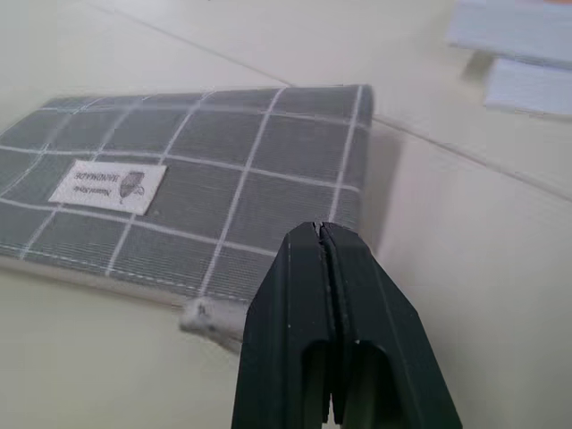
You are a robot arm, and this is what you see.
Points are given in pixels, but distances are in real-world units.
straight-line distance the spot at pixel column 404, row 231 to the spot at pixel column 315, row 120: 0.069 meters
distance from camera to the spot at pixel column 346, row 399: 0.062 meters
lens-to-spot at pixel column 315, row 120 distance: 0.175 meters
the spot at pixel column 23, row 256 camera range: 0.147 meters
